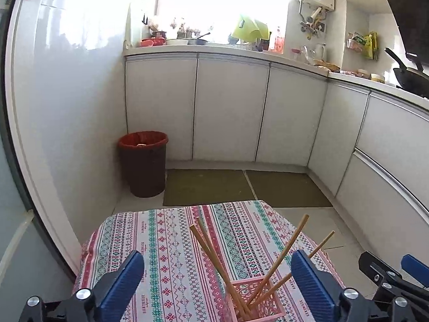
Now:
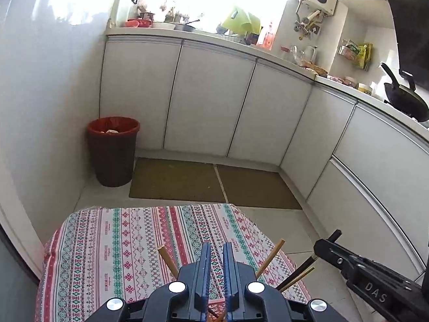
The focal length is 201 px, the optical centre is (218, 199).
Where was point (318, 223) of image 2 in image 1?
[349, 217]
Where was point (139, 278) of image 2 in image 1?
[175, 270]
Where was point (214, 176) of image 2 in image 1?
[244, 181]
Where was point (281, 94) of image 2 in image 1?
[298, 95]
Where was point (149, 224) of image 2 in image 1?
[183, 221]
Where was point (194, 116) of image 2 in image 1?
[218, 125]
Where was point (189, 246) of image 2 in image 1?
[223, 239]
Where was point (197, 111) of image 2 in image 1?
[221, 120]
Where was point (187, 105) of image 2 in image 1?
[211, 115]
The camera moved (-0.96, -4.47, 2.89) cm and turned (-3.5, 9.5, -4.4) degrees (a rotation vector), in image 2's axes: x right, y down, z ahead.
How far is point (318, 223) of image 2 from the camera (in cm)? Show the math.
Match in image 1: (349, 217)
Lens distortion: too large to triangulate
Estimated depth ≈ 101.4 cm
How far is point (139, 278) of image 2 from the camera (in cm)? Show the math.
Match in image 1: (175, 270)
Lens distortion: too large to triangulate
Estimated depth ≈ 36.5 cm
